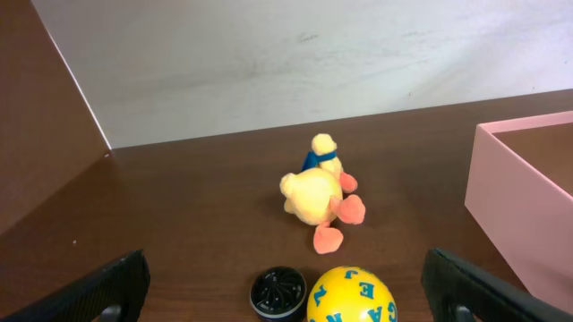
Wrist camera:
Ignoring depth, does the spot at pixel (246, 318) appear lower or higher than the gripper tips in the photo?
lower
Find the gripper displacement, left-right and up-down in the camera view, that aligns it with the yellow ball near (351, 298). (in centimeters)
right: 4.7 cm / down: 10.7 cm
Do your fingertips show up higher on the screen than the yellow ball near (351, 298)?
yes
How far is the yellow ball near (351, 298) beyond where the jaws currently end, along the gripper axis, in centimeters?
approx. 7.3 cm
